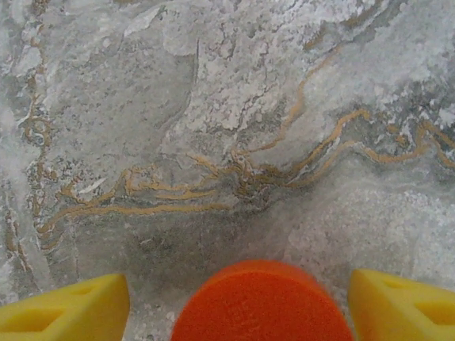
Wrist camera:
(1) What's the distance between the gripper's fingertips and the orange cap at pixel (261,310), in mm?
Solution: 13
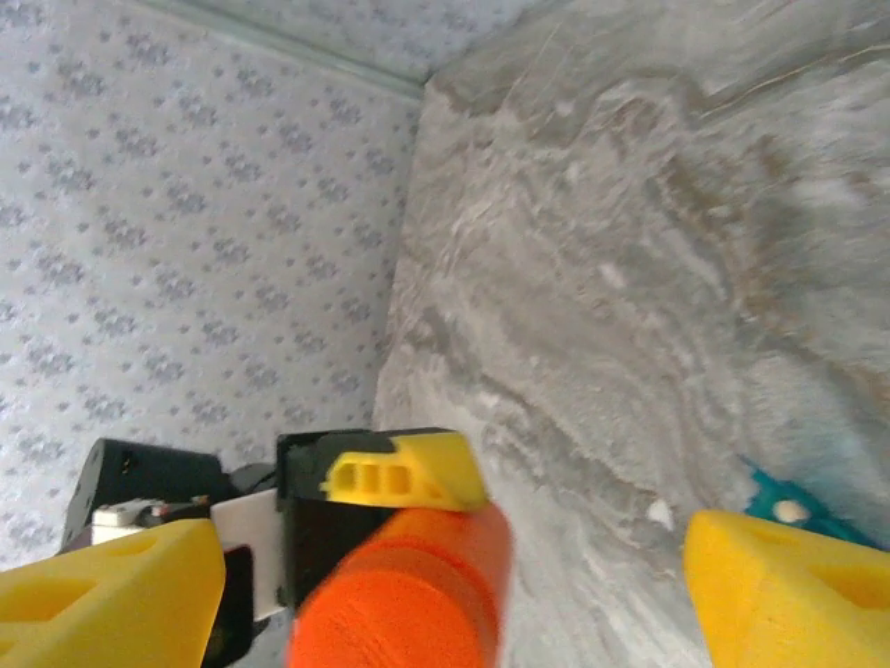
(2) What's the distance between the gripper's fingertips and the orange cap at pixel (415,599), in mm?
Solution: 47
